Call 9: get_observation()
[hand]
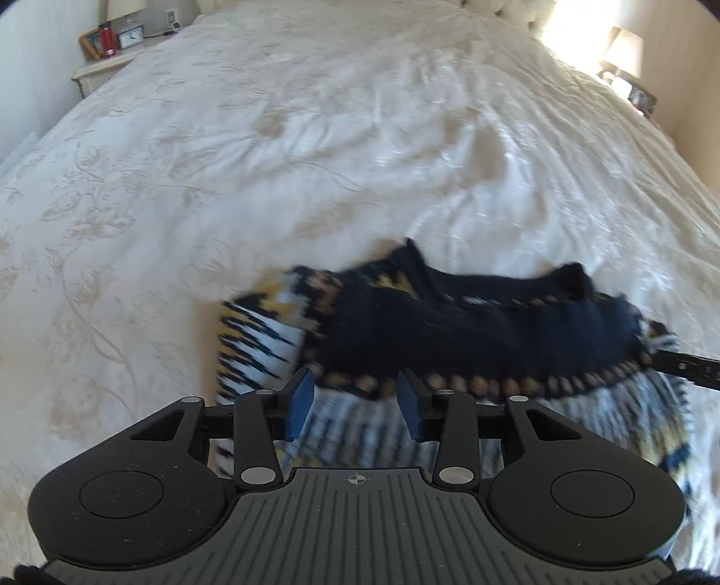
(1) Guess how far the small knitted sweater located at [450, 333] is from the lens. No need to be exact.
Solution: about 237 mm
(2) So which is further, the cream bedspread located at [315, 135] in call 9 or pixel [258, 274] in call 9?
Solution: the cream bedspread located at [315, 135] in call 9
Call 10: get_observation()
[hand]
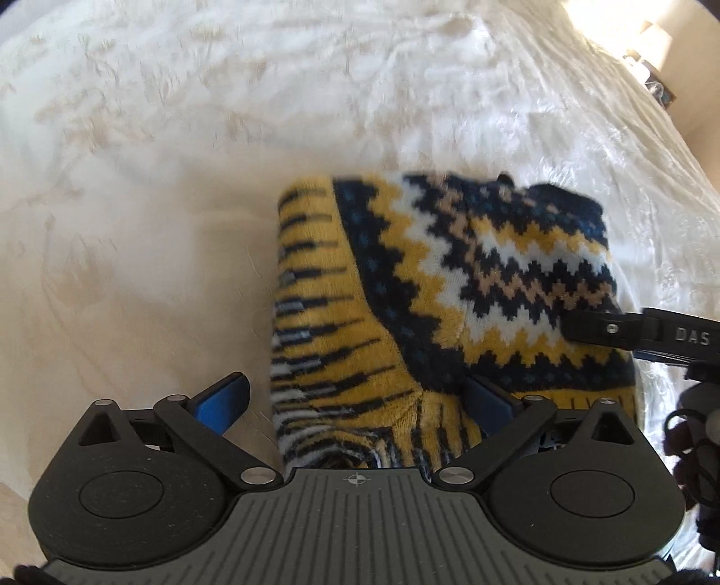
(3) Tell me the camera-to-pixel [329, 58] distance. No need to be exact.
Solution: about 252 mm
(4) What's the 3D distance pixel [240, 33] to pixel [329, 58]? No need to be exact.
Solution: about 104 mm
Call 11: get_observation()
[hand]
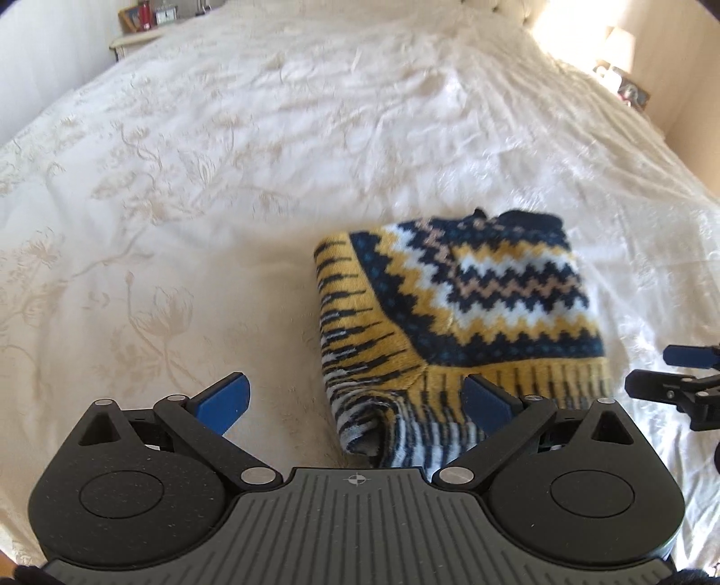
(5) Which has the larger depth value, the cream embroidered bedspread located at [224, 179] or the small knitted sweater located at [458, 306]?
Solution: the cream embroidered bedspread
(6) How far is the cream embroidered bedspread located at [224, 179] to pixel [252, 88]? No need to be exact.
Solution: about 225 mm
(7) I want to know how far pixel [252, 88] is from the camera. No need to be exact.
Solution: about 408 mm
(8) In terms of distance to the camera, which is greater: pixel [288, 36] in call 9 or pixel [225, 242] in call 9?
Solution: pixel [288, 36] in call 9
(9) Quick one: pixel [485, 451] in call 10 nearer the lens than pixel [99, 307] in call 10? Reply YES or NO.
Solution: YES
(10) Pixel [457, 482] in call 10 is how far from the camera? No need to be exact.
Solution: about 59 mm
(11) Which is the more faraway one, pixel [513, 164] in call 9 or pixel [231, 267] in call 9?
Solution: pixel [513, 164] in call 9
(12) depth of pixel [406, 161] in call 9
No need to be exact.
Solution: about 355 mm
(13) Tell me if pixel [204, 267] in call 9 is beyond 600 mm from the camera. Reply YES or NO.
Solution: NO
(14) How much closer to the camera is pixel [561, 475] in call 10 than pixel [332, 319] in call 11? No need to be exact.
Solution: 136 mm
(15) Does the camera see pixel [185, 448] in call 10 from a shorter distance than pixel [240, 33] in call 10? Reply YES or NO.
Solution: YES
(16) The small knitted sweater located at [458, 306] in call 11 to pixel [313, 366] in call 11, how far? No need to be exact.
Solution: about 102 mm
